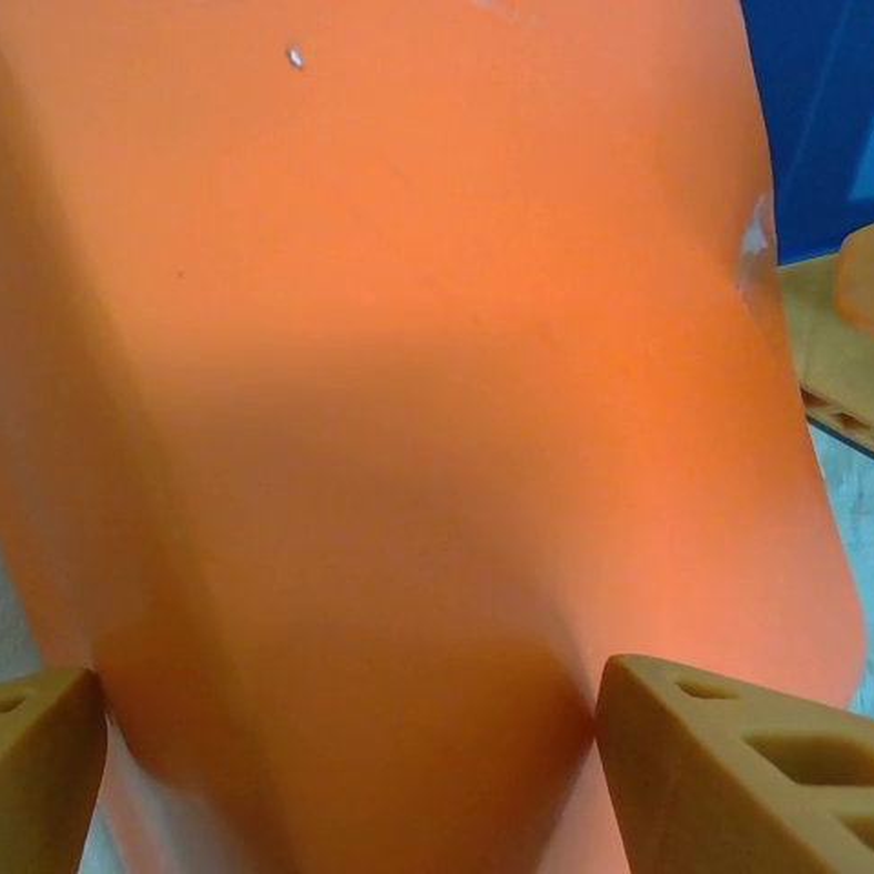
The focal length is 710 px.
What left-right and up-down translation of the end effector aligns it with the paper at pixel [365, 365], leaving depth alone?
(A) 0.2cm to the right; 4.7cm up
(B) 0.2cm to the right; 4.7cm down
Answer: A
